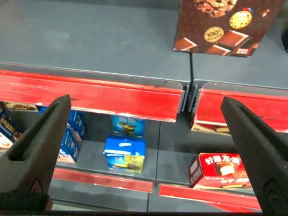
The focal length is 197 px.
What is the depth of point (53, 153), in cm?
9.5
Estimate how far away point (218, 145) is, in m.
0.601
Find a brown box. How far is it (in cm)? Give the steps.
Pixel: (221, 24)
Edges: (176, 28), (268, 28)
Size in pixels = 268 − 176 = 92 px
True size ≈ 9.1 cm
Distance = focal length × true size ÷ size in pixels = 197 × 9.1 ÷ 92 = 19.5 cm
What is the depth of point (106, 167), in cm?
56.3
